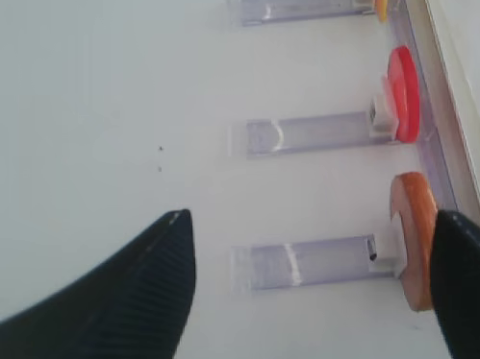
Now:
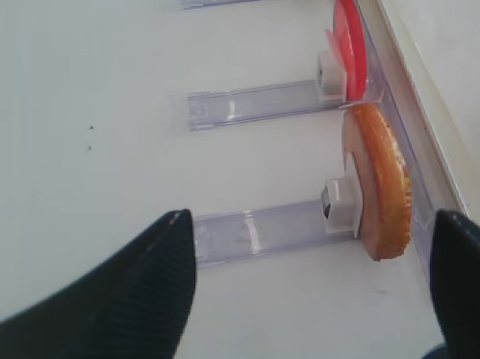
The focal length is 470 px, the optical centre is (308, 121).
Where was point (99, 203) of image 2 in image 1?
hidden
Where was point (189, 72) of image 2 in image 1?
[248, 96]
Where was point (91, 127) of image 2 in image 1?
[160, 148]
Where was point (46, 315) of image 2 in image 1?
on the gripper
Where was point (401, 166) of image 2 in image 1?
hidden
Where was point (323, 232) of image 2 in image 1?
[366, 270]
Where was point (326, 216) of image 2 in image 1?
[371, 259]
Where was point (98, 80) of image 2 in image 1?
[166, 99]
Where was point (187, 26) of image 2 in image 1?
[246, 45]
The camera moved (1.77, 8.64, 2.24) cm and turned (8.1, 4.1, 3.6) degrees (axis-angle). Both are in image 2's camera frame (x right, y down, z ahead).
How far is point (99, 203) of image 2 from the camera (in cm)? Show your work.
Match in image 1: hidden, so can't triangulate
Estimated depth ≈ 34.1 cm
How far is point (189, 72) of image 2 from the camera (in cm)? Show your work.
Match in image 1: (248, 96)
Lens distortion: small
With the camera's turn undone = (248, 96) rotated by (-8.1, -4.1, -3.6) degrees = (214, 168)
Disparity in y = 168 - 72 = 96 px
Pixels from centre = 168 - 121 = 47 px
Depth = (focal length * move down - pixels from centre * move ahead) / disparity = (470 * 8.64 - 47 * 2.24) / 96 = (4060.8 - 105.28) / 96 = 3955.52 / 96 = 41.2 cm
